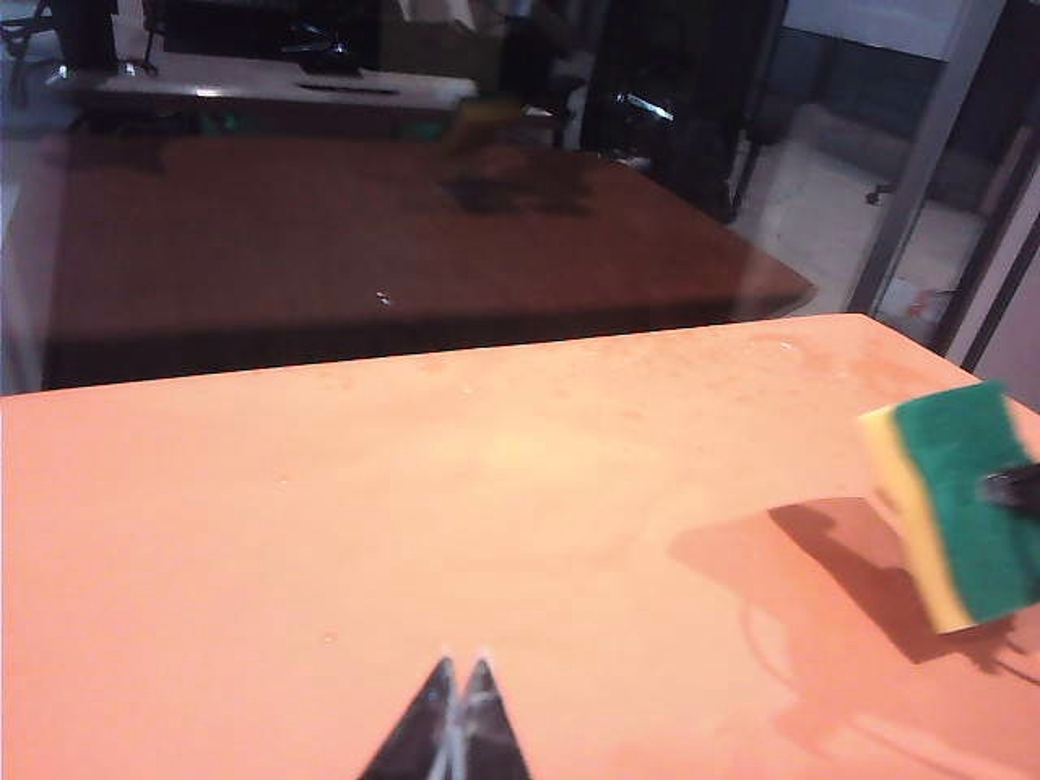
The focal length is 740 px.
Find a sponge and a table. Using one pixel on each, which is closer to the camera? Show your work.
Sponge: pixel (957, 506), depth ≈ 31.5 cm
Table: pixel (327, 535), depth ≈ 36.2 cm
Depths: 31.5 < 36.2
Answer: sponge
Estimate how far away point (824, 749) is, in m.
0.300
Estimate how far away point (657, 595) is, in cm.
35.9
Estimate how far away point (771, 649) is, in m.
0.340
